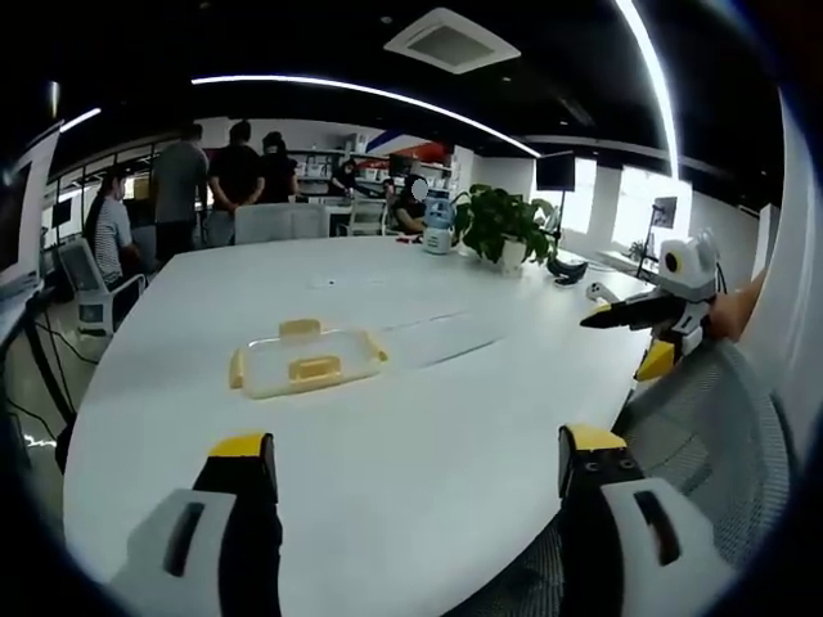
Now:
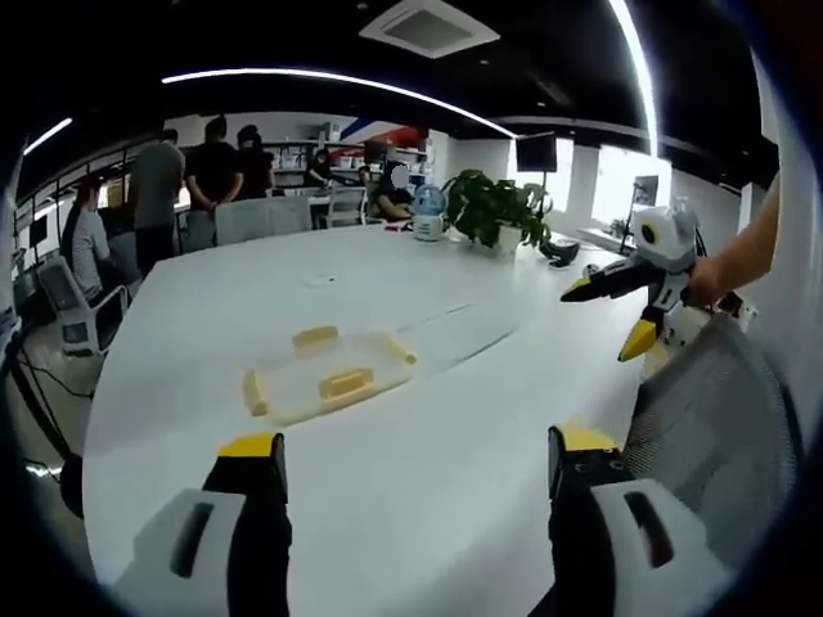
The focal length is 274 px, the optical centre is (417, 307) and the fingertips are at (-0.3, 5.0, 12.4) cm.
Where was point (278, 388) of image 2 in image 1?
[256, 366]
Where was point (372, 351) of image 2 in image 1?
[348, 345]
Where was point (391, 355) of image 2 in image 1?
[365, 350]
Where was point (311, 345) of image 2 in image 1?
[295, 334]
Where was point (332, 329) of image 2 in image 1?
[315, 322]
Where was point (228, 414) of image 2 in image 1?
[212, 386]
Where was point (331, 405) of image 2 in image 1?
[298, 386]
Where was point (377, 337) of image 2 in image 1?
[356, 333]
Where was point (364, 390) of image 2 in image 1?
[331, 376]
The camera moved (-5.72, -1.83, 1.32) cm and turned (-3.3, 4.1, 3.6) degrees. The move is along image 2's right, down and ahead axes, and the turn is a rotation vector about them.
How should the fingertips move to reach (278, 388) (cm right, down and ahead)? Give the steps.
In image 1: (256, 366)
Lens distortion: too large to triangulate
Estimated depth ~ 27.3 cm
Right of the camera ~ -15.9 cm
Down from the camera ~ 9.1 cm
Offset = (right, down, depth) - fingertips = (-15.9, 9.1, 27.3) - (-0.3, 5.0, 12.4) = (-15.6, 4.1, 14.9) cm
Between the fingers? no
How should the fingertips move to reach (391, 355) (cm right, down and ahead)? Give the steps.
In image 1: (365, 350)
Lens distortion: small
Corrected for the turn = (365, 350) rotated by (3.3, -4.1, -3.6) degrees = (347, 338)
Disparity in x = 347 - 391 = -44 px
Pixels from centre = 347 - 417 = -70 px
Depth = (focal length * move right - pixels from centre * move ahead) / disparity = (274 * (-5.72) - (-70) * 1.32) / (-44) = (-1567.28 - (-92.4)) / (-44) = -1474.88 / (-44) = 33.5 cm
Right of the camera = (x - centre x) * depth / focal length = (391 - 417) * 33.5 / 274 = -3.2 cm
Down from the camera = (y - centre y) * depth / focal length = (355 - 307) * 33.5 / 274 = 5.9 cm
Offset = (right, down, depth) - fingertips = (-3.2, 5.9, 33.5) - (-0.3, 5.0, 12.4) = (-2.9, 0.9, 21.1) cm
Between the fingers? no
